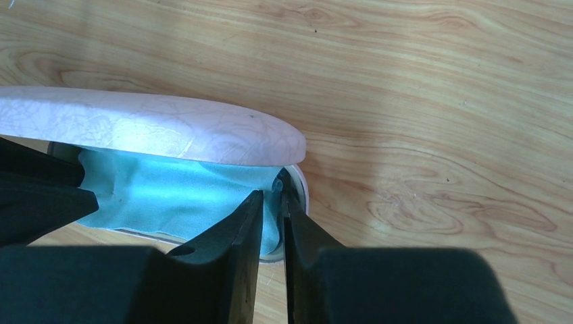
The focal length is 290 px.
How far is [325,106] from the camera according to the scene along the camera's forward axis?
149 mm

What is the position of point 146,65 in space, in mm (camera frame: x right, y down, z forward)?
(-82, -56, 171)

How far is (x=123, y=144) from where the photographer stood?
0.311 feet

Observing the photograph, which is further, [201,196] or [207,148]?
[201,196]

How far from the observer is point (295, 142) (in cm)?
11.9

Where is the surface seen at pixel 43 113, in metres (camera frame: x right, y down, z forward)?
(-0.080, -0.015, 0.095)

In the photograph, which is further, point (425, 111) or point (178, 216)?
point (178, 216)

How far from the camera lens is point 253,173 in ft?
0.491

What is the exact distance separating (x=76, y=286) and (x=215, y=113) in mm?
78

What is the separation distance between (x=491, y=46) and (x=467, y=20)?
0.016 metres

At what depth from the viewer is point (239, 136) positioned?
0.325ft

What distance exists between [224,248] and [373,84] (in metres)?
0.108

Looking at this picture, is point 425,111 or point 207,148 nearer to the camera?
point 207,148

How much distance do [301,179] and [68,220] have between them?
5.04 inches

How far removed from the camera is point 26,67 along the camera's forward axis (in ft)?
0.636

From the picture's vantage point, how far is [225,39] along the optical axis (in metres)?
0.158

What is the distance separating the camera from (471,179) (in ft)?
0.449
